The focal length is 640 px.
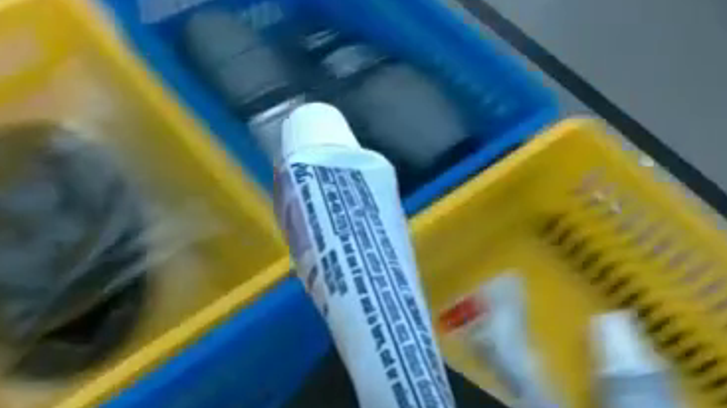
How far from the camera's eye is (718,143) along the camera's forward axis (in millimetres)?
1532

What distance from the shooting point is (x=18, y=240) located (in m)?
0.198

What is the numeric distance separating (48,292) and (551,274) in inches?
7.43

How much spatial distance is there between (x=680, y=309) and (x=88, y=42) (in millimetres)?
235

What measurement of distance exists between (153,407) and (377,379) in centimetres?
11.1

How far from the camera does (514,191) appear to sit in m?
0.238

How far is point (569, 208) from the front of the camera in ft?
0.844

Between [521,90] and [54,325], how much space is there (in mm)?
185

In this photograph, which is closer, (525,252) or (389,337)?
(389,337)

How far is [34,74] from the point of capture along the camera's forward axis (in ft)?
0.762

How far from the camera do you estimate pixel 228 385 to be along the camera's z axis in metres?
0.183

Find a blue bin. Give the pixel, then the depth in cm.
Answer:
(306, 56), 28.0 cm

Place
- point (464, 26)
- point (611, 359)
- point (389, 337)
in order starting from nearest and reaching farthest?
point (389, 337) < point (611, 359) < point (464, 26)

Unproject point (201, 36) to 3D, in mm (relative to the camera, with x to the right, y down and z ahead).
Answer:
(-65, -66, 255)

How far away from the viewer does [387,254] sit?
0.260ft

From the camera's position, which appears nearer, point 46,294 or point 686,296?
point 46,294

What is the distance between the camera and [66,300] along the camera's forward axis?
191mm

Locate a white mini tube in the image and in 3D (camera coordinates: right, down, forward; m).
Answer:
[355,274], at (-0.001, 0.008, 0.077)

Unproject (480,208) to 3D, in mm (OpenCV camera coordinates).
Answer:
(39, 2, 225)
